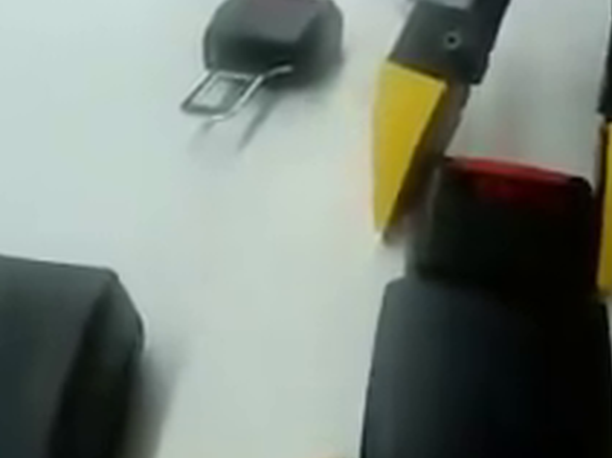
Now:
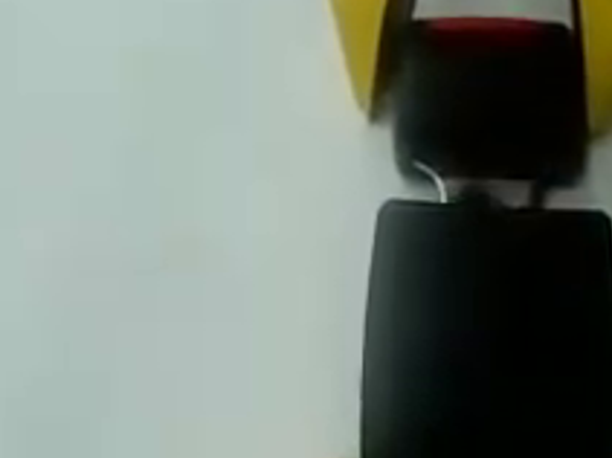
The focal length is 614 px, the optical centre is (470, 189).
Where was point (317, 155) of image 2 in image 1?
[30, 223]
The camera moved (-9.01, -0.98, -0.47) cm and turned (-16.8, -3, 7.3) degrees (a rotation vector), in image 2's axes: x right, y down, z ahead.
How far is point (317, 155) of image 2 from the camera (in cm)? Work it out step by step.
Match in image 1: (30, 223)
Lens distortion: too large to triangulate
Estimated depth ≈ 17.1 cm
